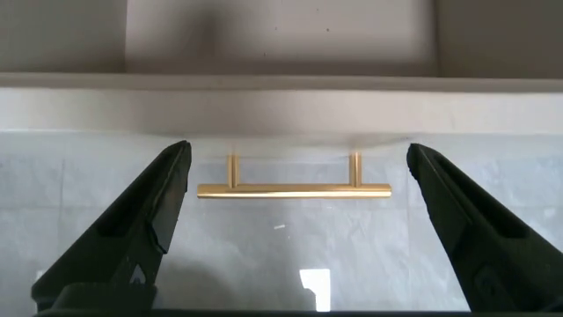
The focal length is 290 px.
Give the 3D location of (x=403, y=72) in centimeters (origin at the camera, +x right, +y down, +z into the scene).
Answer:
(11.9, -8.5, 27.9)

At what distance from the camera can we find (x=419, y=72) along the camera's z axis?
0.914 ft

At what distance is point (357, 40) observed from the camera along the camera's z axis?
0.910ft

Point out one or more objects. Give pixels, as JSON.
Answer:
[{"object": "gold handle", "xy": [293, 190]}]

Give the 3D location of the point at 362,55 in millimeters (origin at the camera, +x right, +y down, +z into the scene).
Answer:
(79, -101, 277)

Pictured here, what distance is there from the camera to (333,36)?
27.8 cm

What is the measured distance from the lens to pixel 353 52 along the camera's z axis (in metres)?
0.277

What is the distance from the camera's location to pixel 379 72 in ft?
0.910

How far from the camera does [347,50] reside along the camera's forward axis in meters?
0.277

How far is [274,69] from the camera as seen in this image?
27.7 cm

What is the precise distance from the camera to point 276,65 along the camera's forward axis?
276mm
